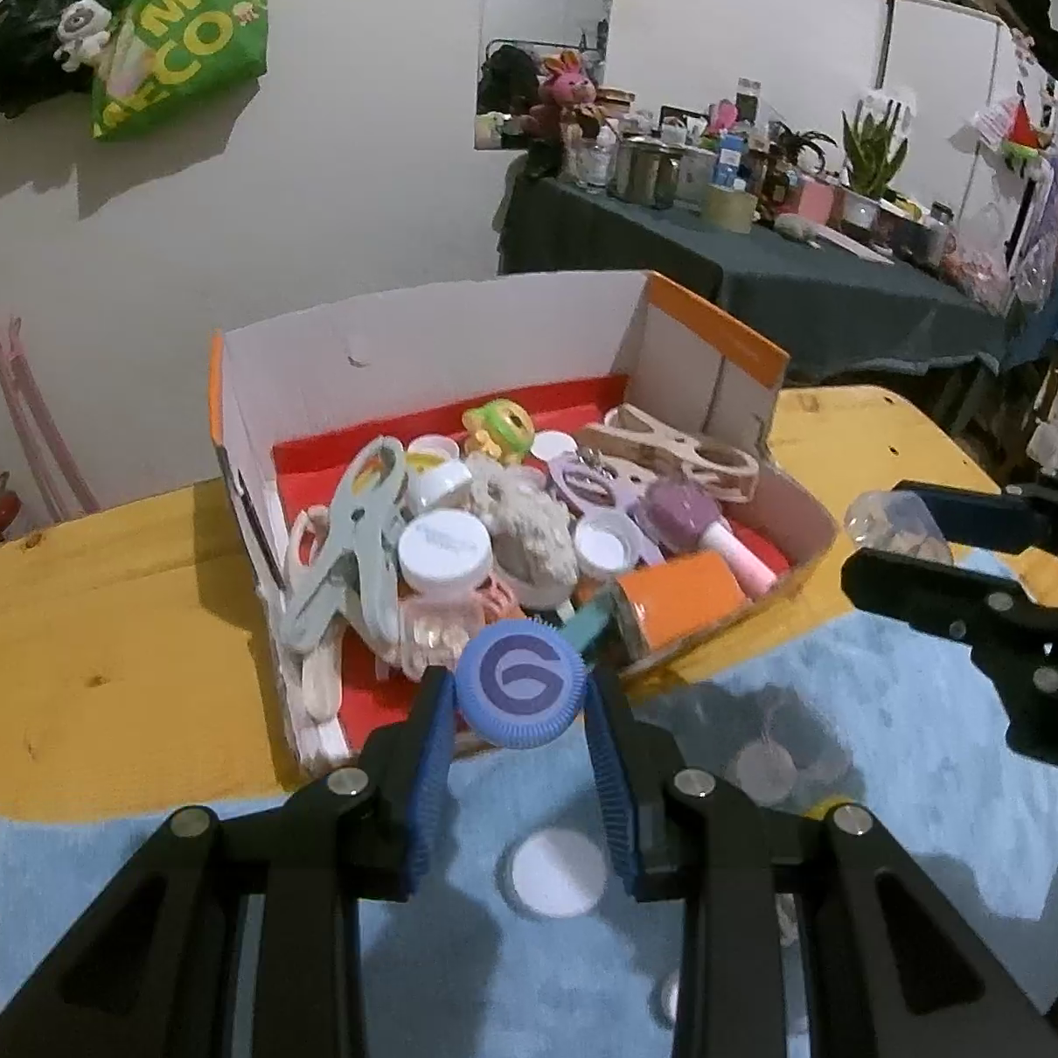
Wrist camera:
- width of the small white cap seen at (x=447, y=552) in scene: 3.8 centimetres
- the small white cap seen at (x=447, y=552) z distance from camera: 21.7 centimetres
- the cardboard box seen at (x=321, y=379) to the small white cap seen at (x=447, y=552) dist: 14.6 centimetres
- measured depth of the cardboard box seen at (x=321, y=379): 28.3 centimetres
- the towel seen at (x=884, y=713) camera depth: 22.9 centimetres
